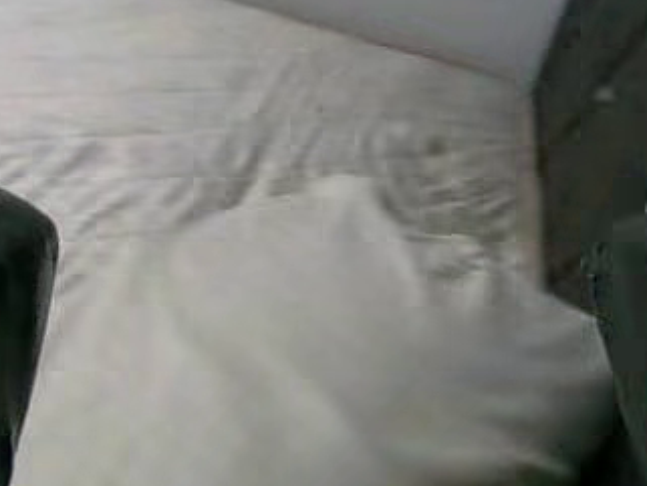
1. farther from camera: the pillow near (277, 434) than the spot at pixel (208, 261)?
No.
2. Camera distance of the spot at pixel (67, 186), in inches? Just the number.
31.6
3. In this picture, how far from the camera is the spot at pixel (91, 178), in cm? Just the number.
82.3
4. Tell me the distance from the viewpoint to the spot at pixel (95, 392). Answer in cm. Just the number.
39.6
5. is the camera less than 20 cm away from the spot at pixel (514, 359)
No.
